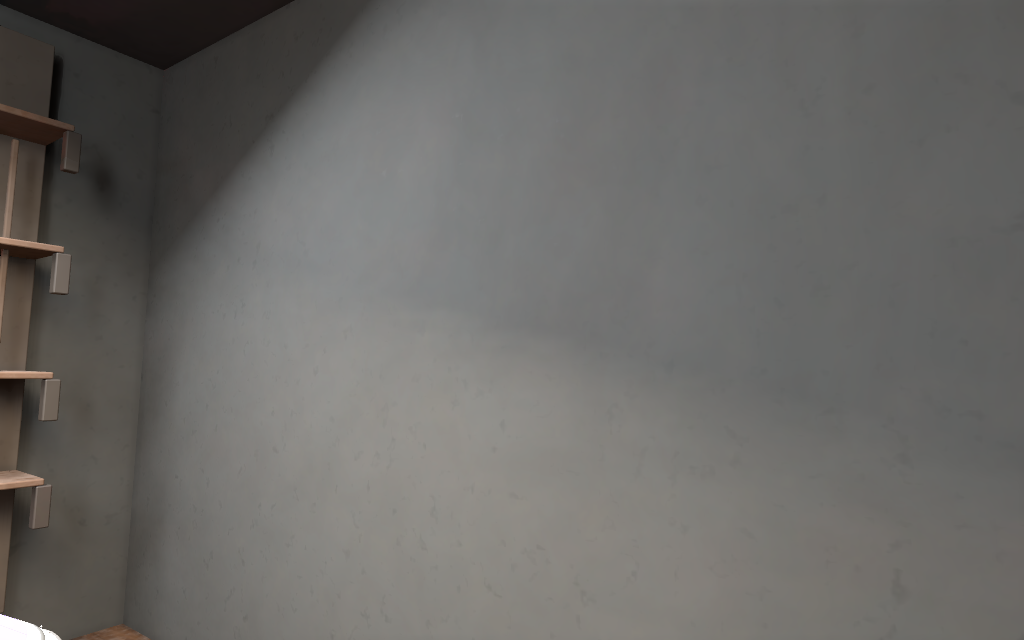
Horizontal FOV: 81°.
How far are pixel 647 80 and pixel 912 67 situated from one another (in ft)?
2.110

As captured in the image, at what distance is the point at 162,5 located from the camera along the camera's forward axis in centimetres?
283.1

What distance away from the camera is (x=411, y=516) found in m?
2.103

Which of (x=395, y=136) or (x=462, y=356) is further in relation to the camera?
(x=395, y=136)

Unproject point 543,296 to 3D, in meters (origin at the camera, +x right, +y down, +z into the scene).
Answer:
(0.097, -0.073, 1.868)

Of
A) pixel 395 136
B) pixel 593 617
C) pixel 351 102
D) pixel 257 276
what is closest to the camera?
pixel 593 617

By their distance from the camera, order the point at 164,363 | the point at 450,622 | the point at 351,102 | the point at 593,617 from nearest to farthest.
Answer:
1. the point at 593,617
2. the point at 450,622
3. the point at 351,102
4. the point at 164,363

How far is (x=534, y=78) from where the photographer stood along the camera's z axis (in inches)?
77.03

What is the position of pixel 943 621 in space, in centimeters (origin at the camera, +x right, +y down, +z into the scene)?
(89.1, 62.3, 124.7)

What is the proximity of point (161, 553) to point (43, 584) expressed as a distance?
52.9 centimetres

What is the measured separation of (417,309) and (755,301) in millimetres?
1154

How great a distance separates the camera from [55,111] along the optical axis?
9.907 feet

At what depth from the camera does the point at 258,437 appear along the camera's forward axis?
2650 mm

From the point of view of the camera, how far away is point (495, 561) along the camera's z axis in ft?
6.195

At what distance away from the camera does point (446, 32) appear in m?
2.200

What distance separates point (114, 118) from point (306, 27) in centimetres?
134.8

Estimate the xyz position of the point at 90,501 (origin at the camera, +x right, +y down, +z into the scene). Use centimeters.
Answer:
(-216.0, 93.0, 309.4)

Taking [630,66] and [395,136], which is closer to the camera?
[630,66]

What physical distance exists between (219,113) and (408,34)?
132.4 centimetres

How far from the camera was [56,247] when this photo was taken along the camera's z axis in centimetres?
262.6

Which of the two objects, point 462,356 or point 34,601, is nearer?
point 462,356

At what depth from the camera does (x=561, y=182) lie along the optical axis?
6.119ft

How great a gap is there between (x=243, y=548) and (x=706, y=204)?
93.69 inches
